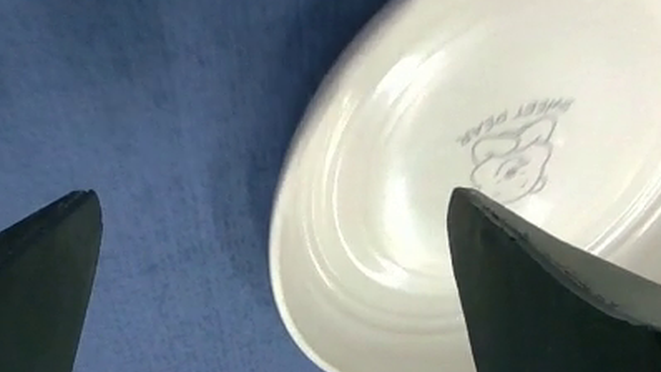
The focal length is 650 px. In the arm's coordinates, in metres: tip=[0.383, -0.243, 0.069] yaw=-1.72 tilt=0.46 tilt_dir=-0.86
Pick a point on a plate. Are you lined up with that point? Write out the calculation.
Plate: pixel (542, 138)
Going straight down, the gripper lands at: (221, 108)
Gap right in the image ~ 0.117 m
Gap up in the image ~ -0.032 m
Image right, in the arm's axes = (cos(yaw), sin(yaw)) = (cos(-1.72), sin(-1.72)) = (-0.149, -0.989)
Image up, in the arm's axes = (-sin(yaw), cos(yaw)) = (0.989, -0.149)
Move = gap right * image right + gap up * image up = 0.117 * (-0.149, -0.989) + (-0.032) * (0.989, -0.149) = (-0.049, -0.111) m
Goal = tip + move = (0.383, -0.243) + (-0.049, -0.111) = (0.334, -0.354) m
Distance to move = sqrt((-0.049)**2 + (-0.111)**2) = 0.121 m
Lined up (within 0.02 m)? 0.121 >= 0.02, so no
